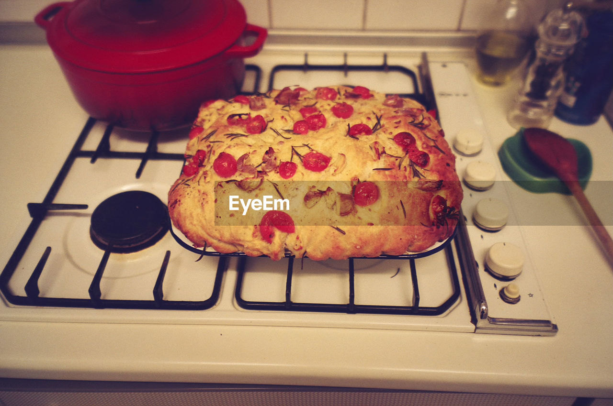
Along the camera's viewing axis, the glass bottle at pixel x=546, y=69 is 27.6 in out.
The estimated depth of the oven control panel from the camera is 23.0 in.
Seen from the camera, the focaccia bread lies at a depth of 22.0 in.
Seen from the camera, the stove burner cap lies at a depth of 23.4 in.
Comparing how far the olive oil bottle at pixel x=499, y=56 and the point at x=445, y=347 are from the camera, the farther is the olive oil bottle at pixel x=499, y=56.
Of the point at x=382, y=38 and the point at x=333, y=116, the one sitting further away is the point at x=382, y=38.
